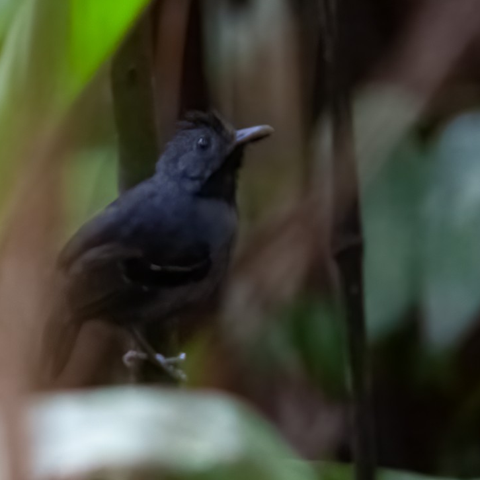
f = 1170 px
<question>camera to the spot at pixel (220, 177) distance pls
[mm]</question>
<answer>Approx. 418 millimeters</answer>
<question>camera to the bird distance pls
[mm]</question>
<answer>Approx. 391 millimeters</answer>
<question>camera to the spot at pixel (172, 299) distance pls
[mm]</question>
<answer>Approx. 395 millimeters</answer>
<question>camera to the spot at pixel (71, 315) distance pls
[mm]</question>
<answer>Approx. 383 millimeters</answer>
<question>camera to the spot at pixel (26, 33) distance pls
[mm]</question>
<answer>Approx. 381 millimeters</answer>
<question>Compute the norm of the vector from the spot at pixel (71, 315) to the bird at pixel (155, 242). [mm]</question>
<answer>Approx. 36 millimeters</answer>
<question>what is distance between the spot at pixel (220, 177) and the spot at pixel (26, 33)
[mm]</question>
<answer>Approx. 85 millimeters</answer>
